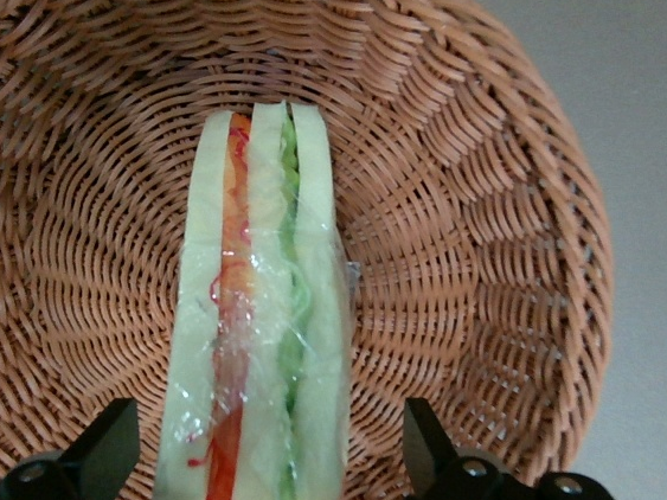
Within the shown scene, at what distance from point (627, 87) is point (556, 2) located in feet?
0.155

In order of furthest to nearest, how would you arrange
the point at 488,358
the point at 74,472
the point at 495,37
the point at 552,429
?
1. the point at 488,358
2. the point at 552,429
3. the point at 495,37
4. the point at 74,472

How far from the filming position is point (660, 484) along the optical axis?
23.7cm

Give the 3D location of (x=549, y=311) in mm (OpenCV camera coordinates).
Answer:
(82, 23, 177)

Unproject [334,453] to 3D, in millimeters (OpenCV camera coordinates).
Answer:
(0, 56, 126)

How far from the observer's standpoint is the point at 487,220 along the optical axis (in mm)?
192

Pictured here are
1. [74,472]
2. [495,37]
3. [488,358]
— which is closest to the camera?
[74,472]

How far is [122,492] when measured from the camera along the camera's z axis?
22.8cm

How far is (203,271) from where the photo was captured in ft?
0.455

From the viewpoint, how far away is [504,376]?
196 millimetres

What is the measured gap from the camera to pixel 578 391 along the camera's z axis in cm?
17.4

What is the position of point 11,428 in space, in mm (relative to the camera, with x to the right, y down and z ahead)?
(-155, 86, 215)

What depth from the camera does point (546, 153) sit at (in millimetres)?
154

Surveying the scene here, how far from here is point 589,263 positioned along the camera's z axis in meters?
0.166

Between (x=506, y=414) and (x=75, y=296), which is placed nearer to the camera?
(x=506, y=414)

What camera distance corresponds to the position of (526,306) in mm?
186

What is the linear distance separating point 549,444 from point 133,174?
0.681 ft

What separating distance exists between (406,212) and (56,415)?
0.200 meters

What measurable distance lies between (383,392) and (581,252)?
110 mm

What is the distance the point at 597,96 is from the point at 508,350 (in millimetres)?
117

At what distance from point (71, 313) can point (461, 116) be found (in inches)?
7.90

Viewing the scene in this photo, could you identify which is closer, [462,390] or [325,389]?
[325,389]

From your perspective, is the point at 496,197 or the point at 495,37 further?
the point at 496,197
